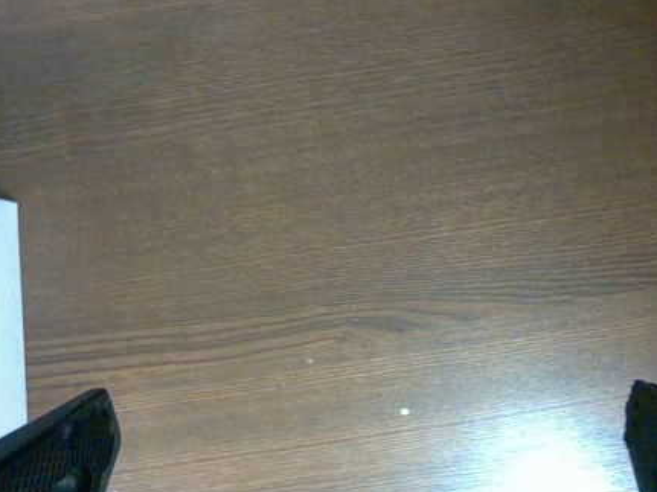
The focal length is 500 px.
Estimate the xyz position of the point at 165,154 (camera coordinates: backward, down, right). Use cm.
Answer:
(-38.1, -7.0, -12.3)

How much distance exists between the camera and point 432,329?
367mm

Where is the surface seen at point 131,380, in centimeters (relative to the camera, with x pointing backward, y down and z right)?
(-37.4, 9.9, -14.4)

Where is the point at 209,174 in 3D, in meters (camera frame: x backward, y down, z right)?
(-0.379, -0.054, -0.089)

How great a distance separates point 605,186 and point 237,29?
0.309 metres

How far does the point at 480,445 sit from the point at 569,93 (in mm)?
276

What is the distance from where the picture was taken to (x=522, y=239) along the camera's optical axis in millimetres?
367

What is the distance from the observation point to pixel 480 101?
1.225ft

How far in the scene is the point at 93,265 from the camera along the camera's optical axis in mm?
379

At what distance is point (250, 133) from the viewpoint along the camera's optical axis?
379 mm

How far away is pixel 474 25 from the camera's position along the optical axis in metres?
0.377

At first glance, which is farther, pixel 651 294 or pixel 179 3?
pixel 179 3

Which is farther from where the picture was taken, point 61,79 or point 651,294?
point 61,79

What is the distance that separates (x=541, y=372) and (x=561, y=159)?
0.163 meters

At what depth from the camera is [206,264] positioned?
0.375 m

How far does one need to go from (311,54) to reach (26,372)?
32.0 centimetres

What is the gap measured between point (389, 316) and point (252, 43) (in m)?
0.234

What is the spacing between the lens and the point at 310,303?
1.218 ft

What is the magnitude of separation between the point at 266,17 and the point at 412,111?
0.446ft

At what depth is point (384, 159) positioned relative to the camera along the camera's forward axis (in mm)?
374

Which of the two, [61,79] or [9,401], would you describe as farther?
[61,79]
